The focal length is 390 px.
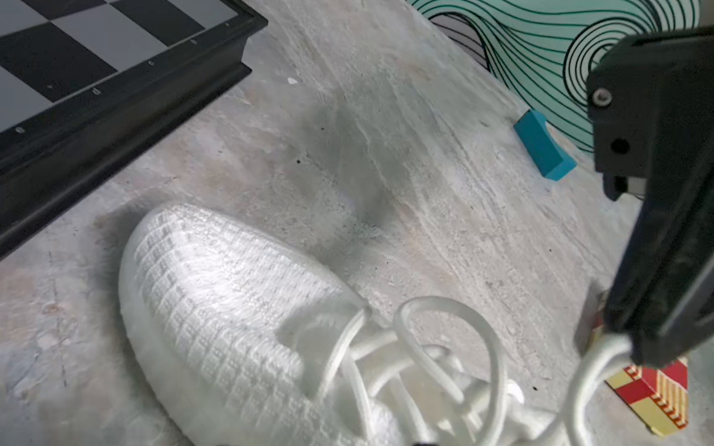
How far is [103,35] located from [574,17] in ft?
1.881

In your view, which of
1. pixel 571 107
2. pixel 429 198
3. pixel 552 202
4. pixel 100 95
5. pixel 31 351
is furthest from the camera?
pixel 571 107

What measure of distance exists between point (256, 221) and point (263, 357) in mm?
102

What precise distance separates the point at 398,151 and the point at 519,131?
0.699 feet

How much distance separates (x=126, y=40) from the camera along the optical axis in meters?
0.186

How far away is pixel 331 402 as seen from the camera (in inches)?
4.81

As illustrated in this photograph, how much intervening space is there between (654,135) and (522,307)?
19.1 centimetres

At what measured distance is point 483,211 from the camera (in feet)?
1.117

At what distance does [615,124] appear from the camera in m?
0.152

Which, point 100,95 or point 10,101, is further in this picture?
point 100,95

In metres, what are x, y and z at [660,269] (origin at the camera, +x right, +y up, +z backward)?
(0.074, -0.011, -0.104)

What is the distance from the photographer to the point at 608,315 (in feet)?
0.345

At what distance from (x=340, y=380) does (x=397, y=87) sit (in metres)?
0.321

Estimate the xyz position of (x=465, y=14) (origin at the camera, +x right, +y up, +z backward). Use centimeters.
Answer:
(15.3, 27.9, -59.8)

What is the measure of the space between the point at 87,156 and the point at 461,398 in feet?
0.562

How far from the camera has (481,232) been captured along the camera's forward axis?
0.321 metres

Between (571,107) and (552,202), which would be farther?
(571,107)

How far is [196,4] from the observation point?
0.236 m

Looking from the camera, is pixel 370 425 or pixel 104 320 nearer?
pixel 370 425

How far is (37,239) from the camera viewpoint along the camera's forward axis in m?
0.153

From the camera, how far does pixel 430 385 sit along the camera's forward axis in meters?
0.131

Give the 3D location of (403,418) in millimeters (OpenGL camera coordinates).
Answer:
(14, -58, -124)

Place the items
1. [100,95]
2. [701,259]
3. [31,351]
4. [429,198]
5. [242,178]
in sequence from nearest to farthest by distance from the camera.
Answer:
[701,259], [31,351], [100,95], [242,178], [429,198]
